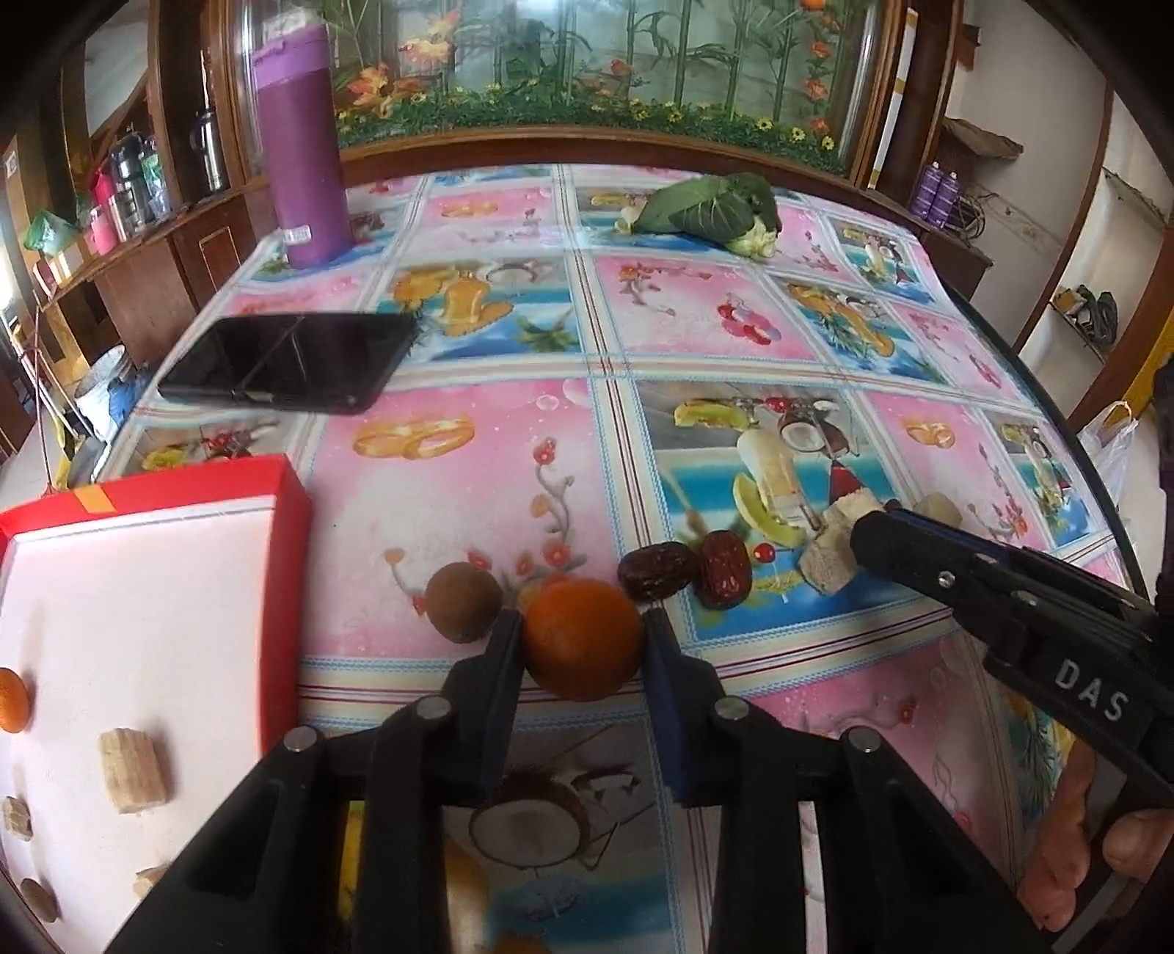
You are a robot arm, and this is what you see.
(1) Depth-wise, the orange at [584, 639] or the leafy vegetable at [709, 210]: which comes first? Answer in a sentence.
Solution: The orange is closer to the camera.
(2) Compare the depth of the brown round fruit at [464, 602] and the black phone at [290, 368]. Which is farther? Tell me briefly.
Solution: The black phone.
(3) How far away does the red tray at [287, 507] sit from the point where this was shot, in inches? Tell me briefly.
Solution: Estimated at 5.0 inches.
